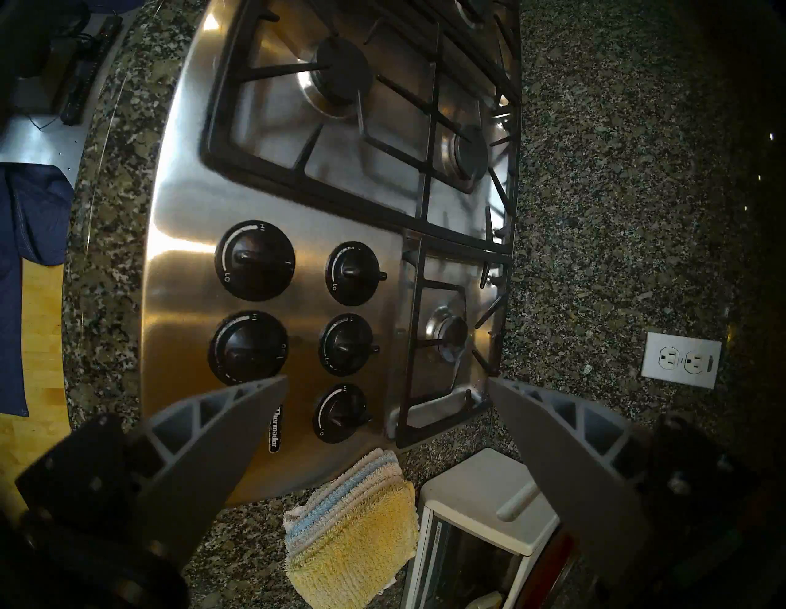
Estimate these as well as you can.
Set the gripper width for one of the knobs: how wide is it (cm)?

6.7cm

